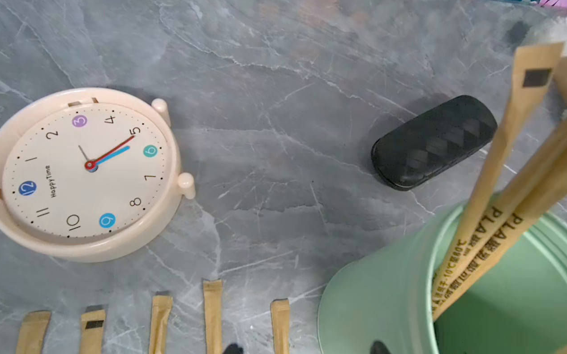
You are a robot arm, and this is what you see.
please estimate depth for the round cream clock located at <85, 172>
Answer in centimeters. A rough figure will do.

The round cream clock located at <85, 172> sits about 24 cm away.

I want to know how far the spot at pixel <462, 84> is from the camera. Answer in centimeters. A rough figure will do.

The camera is 38 cm from the spot at pixel <462, 84>.

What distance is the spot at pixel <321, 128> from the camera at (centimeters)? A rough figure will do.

That's 32 cm.

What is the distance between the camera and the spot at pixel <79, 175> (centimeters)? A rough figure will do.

That's 24 cm.

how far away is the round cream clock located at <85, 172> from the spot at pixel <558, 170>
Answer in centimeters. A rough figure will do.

Roughly 28 cm in a straight line.

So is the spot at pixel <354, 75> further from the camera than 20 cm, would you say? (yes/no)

Yes

